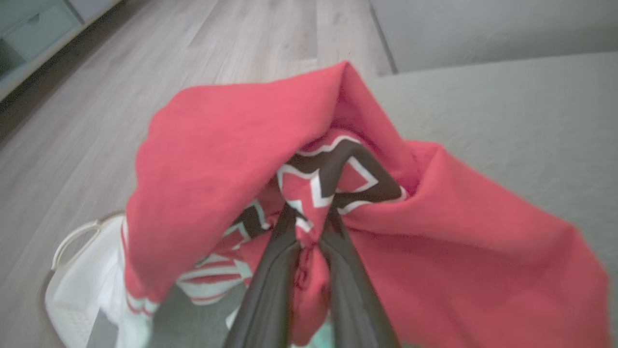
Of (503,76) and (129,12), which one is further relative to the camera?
(129,12)

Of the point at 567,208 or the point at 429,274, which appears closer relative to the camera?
the point at 429,274

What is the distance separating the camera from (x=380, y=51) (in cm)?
93.6

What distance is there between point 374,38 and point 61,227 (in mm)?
1330

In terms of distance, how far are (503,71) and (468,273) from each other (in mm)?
244

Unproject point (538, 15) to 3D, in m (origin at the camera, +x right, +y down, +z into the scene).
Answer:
(0.364, -0.269, 0.347)

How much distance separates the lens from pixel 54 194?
0.774 meters

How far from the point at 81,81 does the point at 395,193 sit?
1.764m

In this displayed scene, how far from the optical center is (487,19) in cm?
37.5

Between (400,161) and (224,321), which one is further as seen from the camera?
(224,321)

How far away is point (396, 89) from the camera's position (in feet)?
0.820

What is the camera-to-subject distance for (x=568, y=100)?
0.198 meters

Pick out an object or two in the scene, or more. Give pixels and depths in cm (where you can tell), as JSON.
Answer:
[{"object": "white basket", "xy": [72, 290]}, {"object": "wooden floor", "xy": [193, 48], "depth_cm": 119.5}]

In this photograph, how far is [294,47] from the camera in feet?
3.441

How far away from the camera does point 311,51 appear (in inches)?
39.61

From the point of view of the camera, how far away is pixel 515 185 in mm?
160

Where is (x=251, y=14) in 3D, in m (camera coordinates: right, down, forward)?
(-0.329, -0.978, 1.325)

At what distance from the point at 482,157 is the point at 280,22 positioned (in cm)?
135.0
